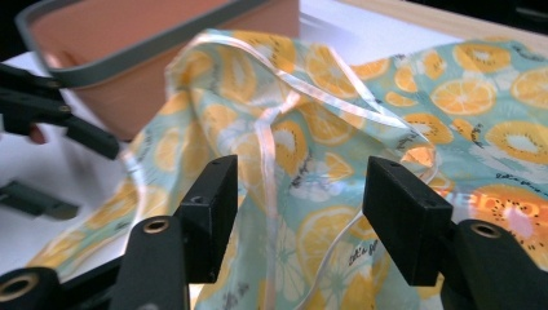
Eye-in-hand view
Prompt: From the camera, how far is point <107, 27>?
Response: 34.5 cm.

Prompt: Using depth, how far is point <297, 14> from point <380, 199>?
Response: Around 27.4 cm, point to point.

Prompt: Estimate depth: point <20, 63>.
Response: Close to 42.2 cm.

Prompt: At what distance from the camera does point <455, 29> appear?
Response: The depth is 34.1 cm.

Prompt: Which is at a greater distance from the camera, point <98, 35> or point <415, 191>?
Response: My answer is point <98, 35>.

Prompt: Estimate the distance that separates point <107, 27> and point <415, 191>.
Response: Approximately 40.1 cm.

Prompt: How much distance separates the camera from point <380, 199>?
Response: The camera is 9.0 cm from point <380, 199>.

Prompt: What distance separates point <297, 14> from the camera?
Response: About 30.6 cm.

